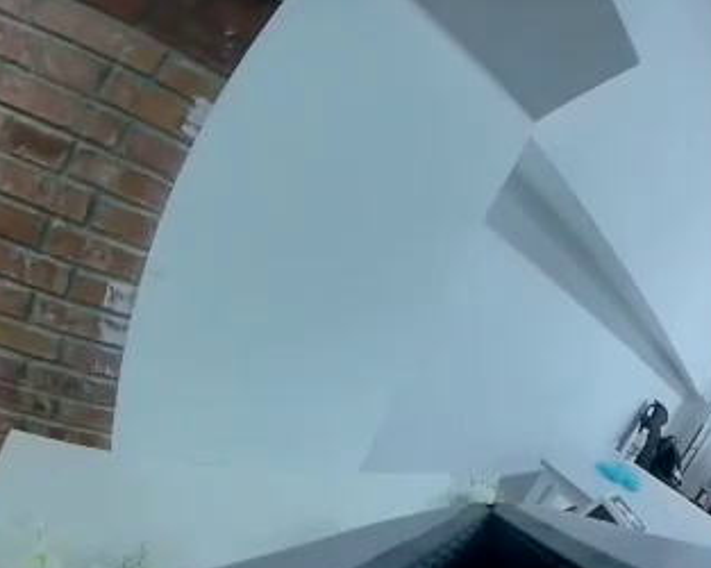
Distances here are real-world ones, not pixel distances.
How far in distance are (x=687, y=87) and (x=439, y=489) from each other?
1.398 meters

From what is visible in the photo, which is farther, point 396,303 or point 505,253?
point 505,253

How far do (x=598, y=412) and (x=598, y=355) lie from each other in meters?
0.450

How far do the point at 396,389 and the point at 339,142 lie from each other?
0.395 m

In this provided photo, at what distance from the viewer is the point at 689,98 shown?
720 millimetres

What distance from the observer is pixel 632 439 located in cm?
173.8

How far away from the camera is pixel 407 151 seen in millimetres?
471

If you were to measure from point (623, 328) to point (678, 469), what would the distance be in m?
1.731

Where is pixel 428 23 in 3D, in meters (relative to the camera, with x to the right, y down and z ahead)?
(0.071, -0.354, 0.421)

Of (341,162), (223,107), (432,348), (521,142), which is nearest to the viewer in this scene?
(223,107)

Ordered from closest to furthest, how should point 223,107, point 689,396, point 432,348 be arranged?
1. point 223,107
2. point 432,348
3. point 689,396

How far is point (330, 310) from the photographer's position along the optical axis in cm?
50.0

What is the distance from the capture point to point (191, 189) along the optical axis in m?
0.403

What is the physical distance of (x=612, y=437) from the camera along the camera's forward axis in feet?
5.260

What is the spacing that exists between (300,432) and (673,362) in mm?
2378

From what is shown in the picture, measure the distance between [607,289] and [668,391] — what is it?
6.532ft

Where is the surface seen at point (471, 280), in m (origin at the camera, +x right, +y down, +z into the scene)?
(0.276, -0.013, 0.811)

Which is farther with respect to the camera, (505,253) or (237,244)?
(505,253)

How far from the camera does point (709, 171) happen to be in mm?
906

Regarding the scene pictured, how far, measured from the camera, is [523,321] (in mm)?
933

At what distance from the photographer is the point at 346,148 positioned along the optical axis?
446 millimetres

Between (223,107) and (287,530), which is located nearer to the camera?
(223,107)

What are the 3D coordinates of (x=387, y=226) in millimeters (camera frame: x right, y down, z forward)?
(42, -82, 493)
